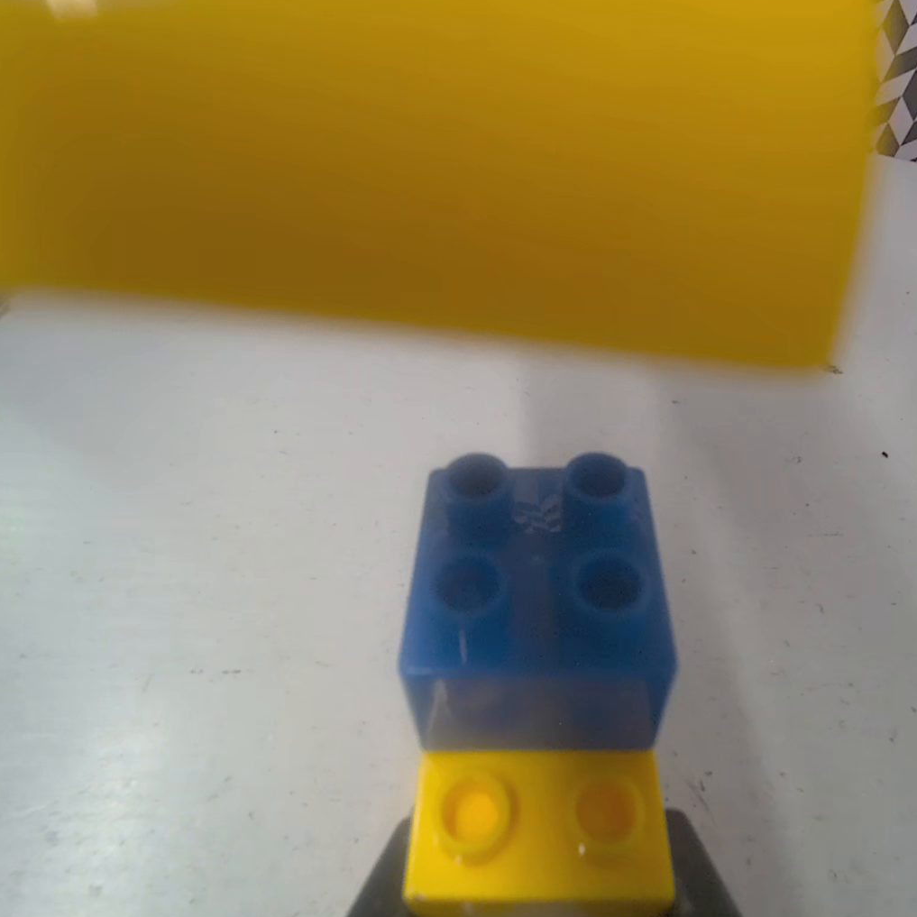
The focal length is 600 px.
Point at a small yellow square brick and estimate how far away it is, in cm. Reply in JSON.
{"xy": [540, 830], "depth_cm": 7.1}
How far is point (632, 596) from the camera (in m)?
0.071
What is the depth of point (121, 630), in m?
0.136
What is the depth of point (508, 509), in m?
0.079
